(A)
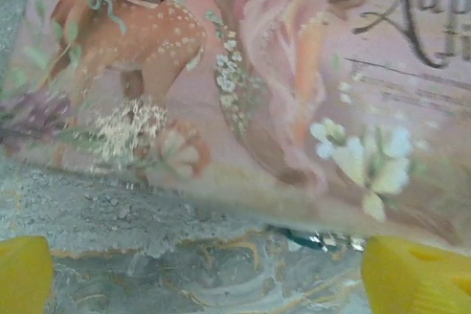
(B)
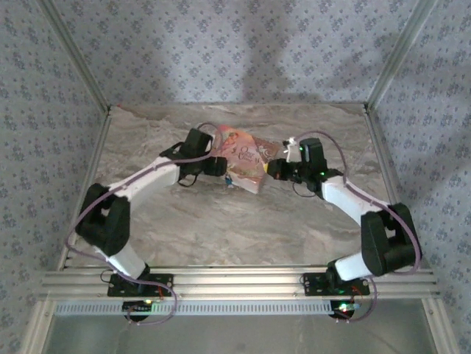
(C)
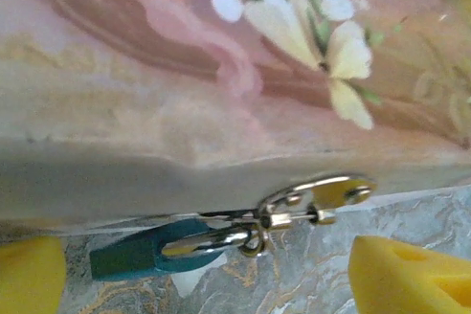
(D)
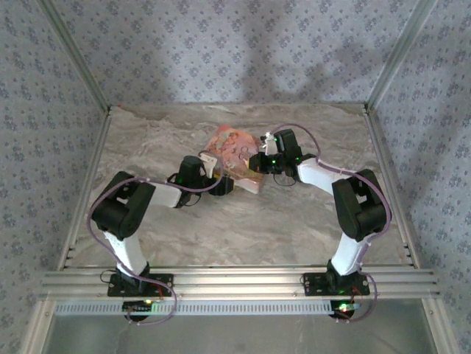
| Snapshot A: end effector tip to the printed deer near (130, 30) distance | 7.2 cm |
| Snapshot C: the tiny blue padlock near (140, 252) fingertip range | 1.8 cm |
